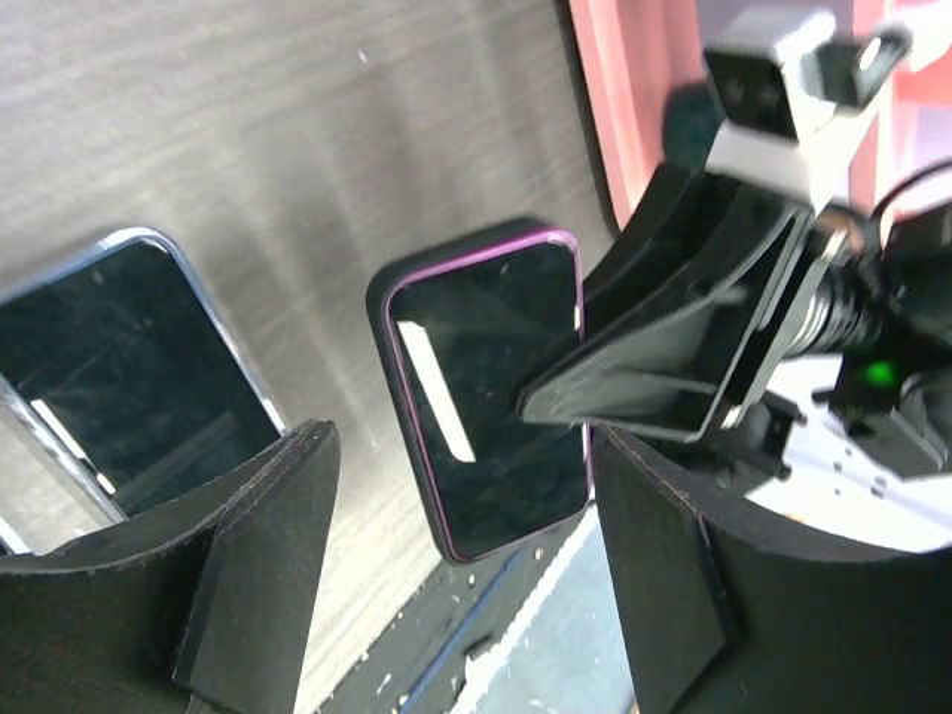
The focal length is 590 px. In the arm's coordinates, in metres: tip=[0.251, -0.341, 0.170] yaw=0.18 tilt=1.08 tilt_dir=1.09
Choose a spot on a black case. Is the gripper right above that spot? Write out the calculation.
Black case: at (497, 234)
Where the gripper would land: (205, 378)
Offset right in the picture ≈ 0.045 m
Offset up in the picture ≈ 0.055 m
Picture right, in the arm's axes = (cos(yaw), sin(yaw)) = (cos(0.18), sin(0.18)) = (0.984, 0.179)
Picture up, in the arm's axes = (-sin(yaw), cos(yaw)) = (-0.179, 0.984)
Move = offset right × picture right + offset up × picture up = 0.045 × (0.984, 0.179) + 0.055 × (-0.179, 0.984) = (0.034, 0.062) m
Target = tip + move = (0.251, -0.341) + (0.034, 0.062) = (0.285, -0.279) m
Distance to move = √(0.034² + 0.062²) = 0.071 m
Lined up (within 0.02 m)? 0.071 ≥ 0.02, so no
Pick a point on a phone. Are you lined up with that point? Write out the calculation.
Phone: at (478, 311)
Where the gripper would land: (205, 378)
Offset right in the picture ≈ 0.041 m
Offset up in the picture ≈ 0.029 m
Picture right, in the arm's axes = (cos(yaw), sin(yaw)) = (cos(0.18), sin(0.18)) = (0.984, 0.179)
Picture up, in the arm's axes = (-sin(yaw), cos(yaw)) = (-0.179, 0.984)
Move = offset right × picture right + offset up × picture up = 0.041 × (0.984, 0.179) + 0.029 × (-0.179, 0.984) = (0.035, 0.036) m
Target = tip + move = (0.251, -0.341) + (0.035, 0.036) = (0.286, -0.305) m
Distance to move = √(0.035² + 0.036²) = 0.050 m
Lined up (within 0.02 m)? 0.050 ≥ 0.02, so no
